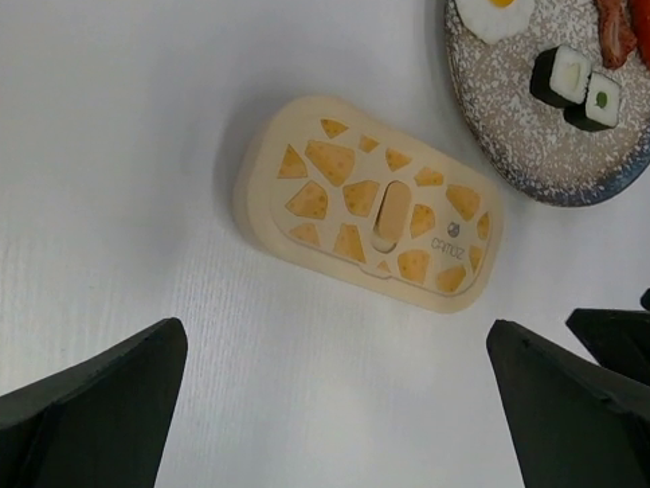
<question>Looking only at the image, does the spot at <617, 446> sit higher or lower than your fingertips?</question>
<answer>Lower</answer>
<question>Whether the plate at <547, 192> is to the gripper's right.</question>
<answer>Yes</answer>
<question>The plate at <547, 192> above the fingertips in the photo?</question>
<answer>Yes</answer>
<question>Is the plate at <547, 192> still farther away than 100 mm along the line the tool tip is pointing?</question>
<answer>Yes</answer>
